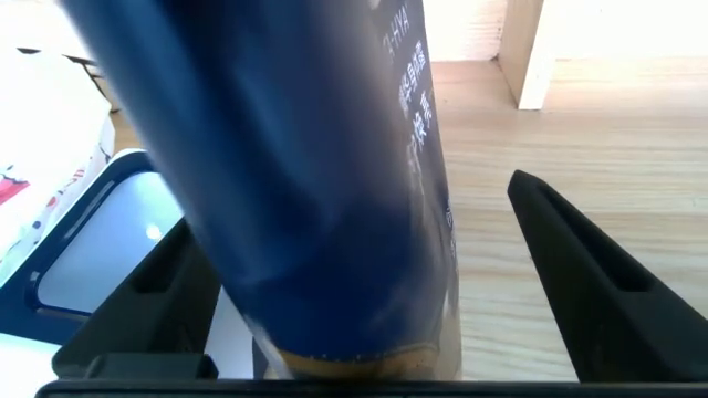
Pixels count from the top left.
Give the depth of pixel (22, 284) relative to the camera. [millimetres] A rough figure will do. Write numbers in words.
one hundred thirty-nine millimetres
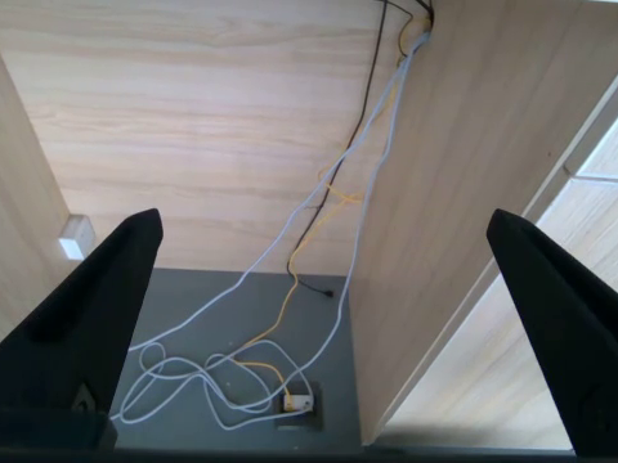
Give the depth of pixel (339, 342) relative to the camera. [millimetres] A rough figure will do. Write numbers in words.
one thousand one hundred seven millimetres
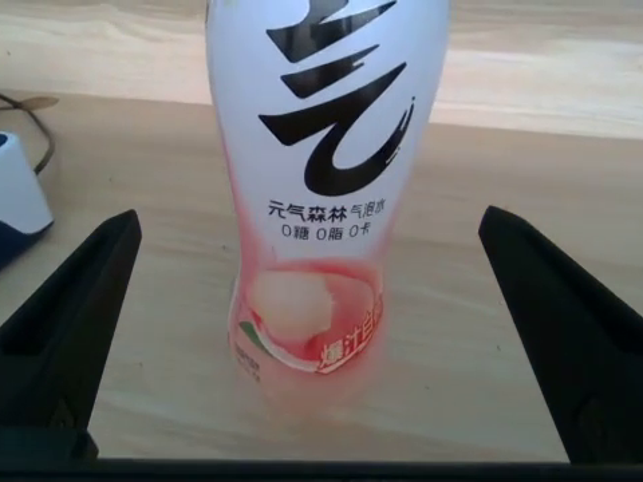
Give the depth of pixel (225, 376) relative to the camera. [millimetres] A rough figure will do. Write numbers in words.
two hundred four millimetres
